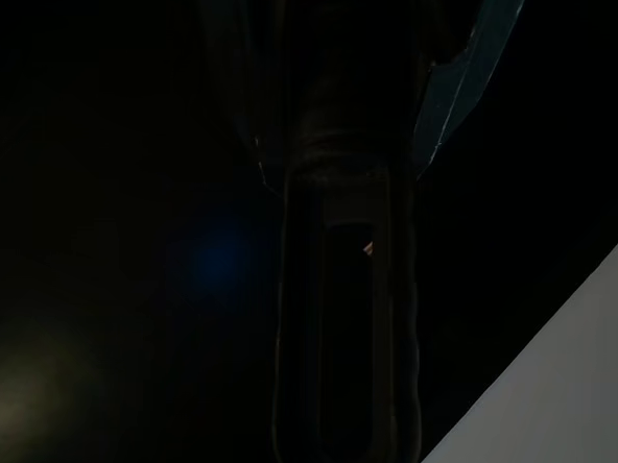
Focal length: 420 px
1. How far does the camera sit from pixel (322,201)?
Around 6.7 centimeters.
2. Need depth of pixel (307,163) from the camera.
Its depth is about 6.7 centimeters.
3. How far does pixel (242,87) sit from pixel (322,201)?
They're about 2.4 centimeters apart.
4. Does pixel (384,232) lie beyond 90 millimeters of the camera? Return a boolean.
false
